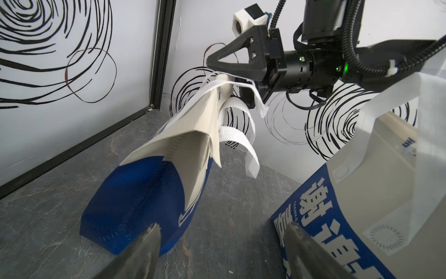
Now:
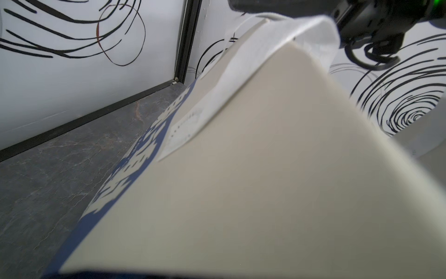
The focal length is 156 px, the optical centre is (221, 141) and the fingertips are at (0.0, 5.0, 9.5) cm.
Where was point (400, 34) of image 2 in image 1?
[329, 86]
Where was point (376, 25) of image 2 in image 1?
[305, 81]
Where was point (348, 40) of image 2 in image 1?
[287, 87]
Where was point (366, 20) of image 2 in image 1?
[296, 78]
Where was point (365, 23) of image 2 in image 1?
[297, 79]
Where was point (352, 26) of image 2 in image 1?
[285, 79]
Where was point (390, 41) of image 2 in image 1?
[324, 89]
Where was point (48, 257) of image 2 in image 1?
out of view
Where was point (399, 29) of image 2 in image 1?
[327, 83]
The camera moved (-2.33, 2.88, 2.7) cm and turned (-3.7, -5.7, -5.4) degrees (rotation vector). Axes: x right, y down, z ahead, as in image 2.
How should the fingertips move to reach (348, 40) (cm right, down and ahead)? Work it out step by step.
In image 1: (287, 87)
Lens distortion: small
Without the rotation = (287, 87) rotated by (3.7, 5.7, 5.4) degrees = (314, 80)
Parallax in y = 80 - 40 = 40 px
Pixels from centre = 80 - 141 = -61 px
Depth = (focal length * move down - pixels from centre * move ahead) / parallax = (156 * 2.88 - (-61) * 2.7) / 40 = (449.28 - (-164.7)) / 40 = 613.98 / 40 = 15.3 cm
Right of the camera ≈ 12.5 cm
Down from the camera ≈ -9.3 cm
Offset = (right, down, depth) - fingertips = (12.5, -9.3, 15.3) - (0.0, 5.0, 9.5) = (12.5, -14.3, 5.8) cm
Between the fingers? no
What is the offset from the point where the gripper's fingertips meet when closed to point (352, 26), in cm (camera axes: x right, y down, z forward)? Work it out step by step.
In image 1: (285, 79)
Lens distortion: small
Without the rotation = (285, 79) rotated by (3.7, 5.7, 5.4) degrees = (313, 71)
Parallax in y = 71 - 26 = 45 px
Pixels from centre = 71 - 141 = -70 px
Depth = (focal length * move down - pixels from centre * move ahead) / parallax = (156 * 2.88 - (-70) * 2.7) / 45 = (449.28 - (-189)) / 45 = 638.28 / 45 = 14.2 cm
Right of the camera ≈ 12.0 cm
Down from the camera ≈ -9.9 cm
Offset = (right, down, depth) - fingertips = (12.0, -9.9, 14.2) - (0.0, 5.0, 9.5) = (12.0, -14.9, 4.7) cm
Between the fingers? no
